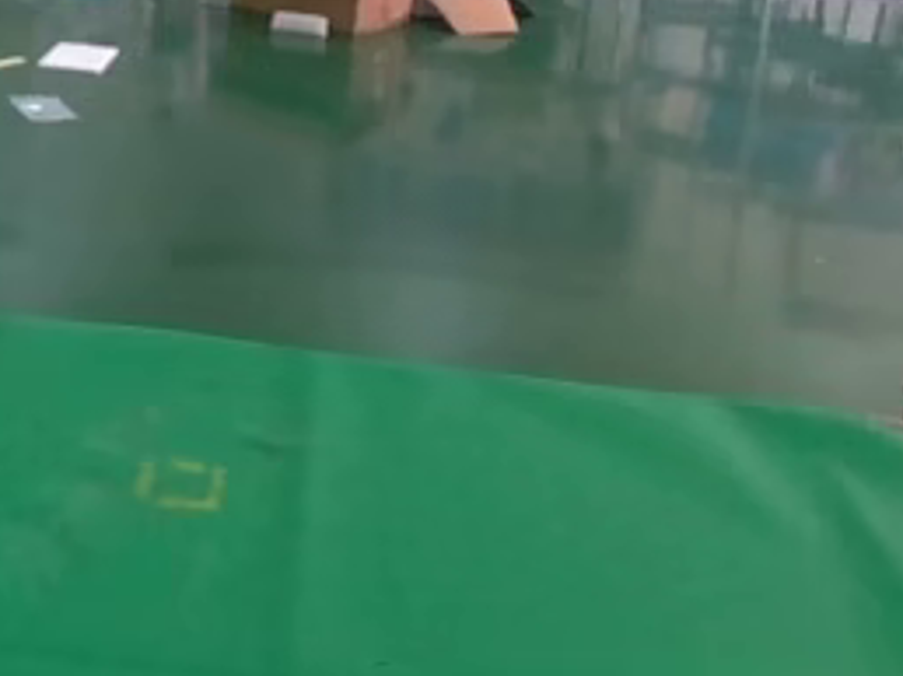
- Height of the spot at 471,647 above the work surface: 0 mm.
